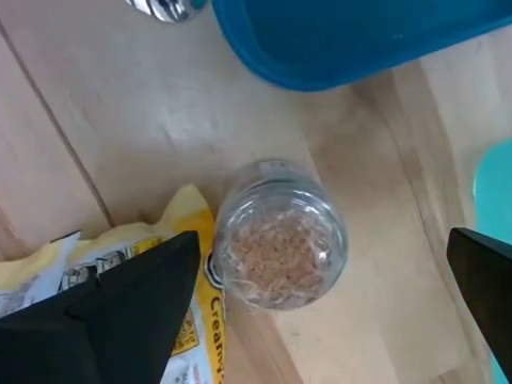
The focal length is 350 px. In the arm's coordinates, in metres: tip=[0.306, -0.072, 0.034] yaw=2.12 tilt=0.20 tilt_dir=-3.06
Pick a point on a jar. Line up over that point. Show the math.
Jar: at (282, 233)
Where the gripper would land: (334, 249)
Error right in the image: about -0.017 m
Error up in the image: about 0.010 m
Image right, in the arm's axes = (cos(yaw), sin(yaw)) = (cos(2.12), sin(2.12)) = (-0.522, 0.853)
Image up, in the arm's axes = (-sin(yaw), cos(yaw)) = (-0.853, -0.522)
Move = error right * image right + error up * image up = -0.017 * (-0.522, 0.853) + 0.010 * (-0.853, -0.522) = (0.000, -0.020) m
New position = tip + move = (0.306, -0.072) + (0.000, -0.020) = (0.306, -0.092) m
Length of the move = sqrt(0.000^2 + (-0.020)^2) = 0.02000 m
Already lined up (within 0.02 m)? 0.02000 >= 0.02, so no
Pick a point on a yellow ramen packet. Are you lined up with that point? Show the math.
Yellow ramen packet: at (6, 286)
Where the gripper would land: (334, 249)
Error right in the image: about -0.112 m
Error up in the image: about -0.016 m
Image right, in the arm's axes = (cos(yaw), sin(yaw)) = (cos(2.12), sin(2.12)) = (-0.522, 0.853)
Image up, in the arm's axes = (-sin(yaw), cos(yaw)) = (-0.853, -0.522)
Move = error right * image right + error up * image up = -0.112 * (-0.522, 0.853) + (-0.016) * (-0.853, -0.522) = (0.072, -0.087) m
New position = tip + move = (0.306, -0.072) + (0.072, -0.087) = (0.378, -0.159) m
Length of the move = sqrt(0.072^2 + (-0.087)^2) = 0.113 m
Lined up (within 0.02 m)? 0.113 >= 0.02, so no
